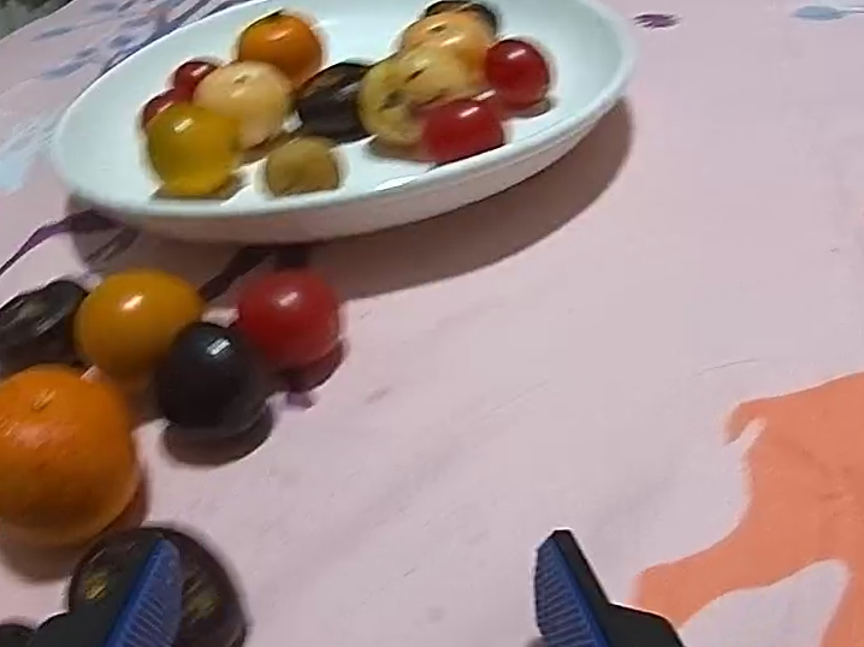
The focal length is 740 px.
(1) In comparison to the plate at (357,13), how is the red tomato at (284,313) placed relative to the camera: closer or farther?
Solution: Closer.
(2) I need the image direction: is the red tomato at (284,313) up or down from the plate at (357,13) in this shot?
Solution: Down.
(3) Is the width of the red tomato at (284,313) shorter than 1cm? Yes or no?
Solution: No.
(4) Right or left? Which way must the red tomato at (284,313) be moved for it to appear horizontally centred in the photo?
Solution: Right.
